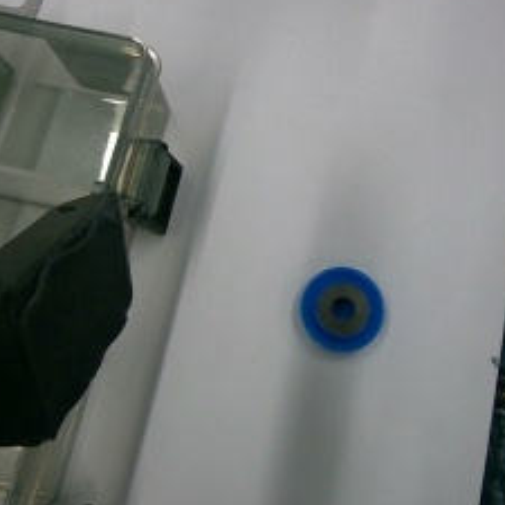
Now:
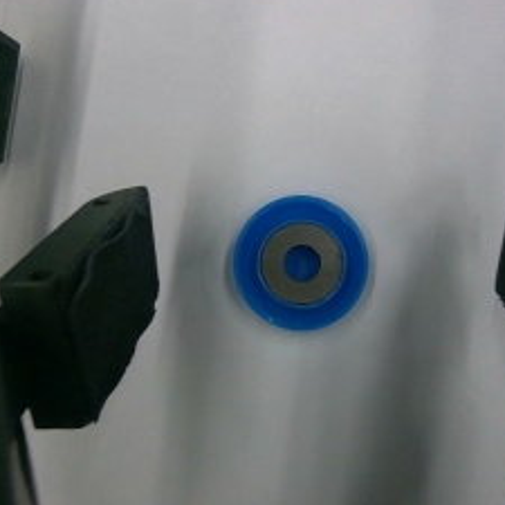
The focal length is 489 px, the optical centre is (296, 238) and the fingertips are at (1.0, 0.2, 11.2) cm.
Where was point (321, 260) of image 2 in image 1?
[355, 308]
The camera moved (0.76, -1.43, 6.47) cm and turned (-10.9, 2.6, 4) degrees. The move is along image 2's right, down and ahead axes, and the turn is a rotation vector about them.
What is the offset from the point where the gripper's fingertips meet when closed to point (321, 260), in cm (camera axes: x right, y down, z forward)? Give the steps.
Match in image 1: (355, 308)
Lens distortion: small
With the camera's turn undone = (355, 308) rotated by (10.9, -2.6, -4) degrees = (334, 211)
Parallax in y = 211 - 260 = -49 px
Pixels from centre = 211 - 238 = -27 px
Depth = (focal length * move down - pixels from centre * move ahead) / parallax = (489 * (-1.43) - (-27) * 6.47) / (-49) = (-699.27 - (-174.69)) / (-49) = -524.58 / (-49) = 10.7 cm
Right of the camera = (x - centre x) * depth / focal length = (321 - 296) * 10.7 / 489 = 0.5 cm
Down from the camera = (y - centre y) * depth / focal length = (260 - 238) * 10.7 / 489 = 0.5 cm
From the fingertips = (right, down, depth) - fingertips = (0.5, 0.5, 10.7) - (1.0, 0.2, 11.2) = (-0.5, 0.3, -0.5) cm
Is that point where the fingertips would close? yes
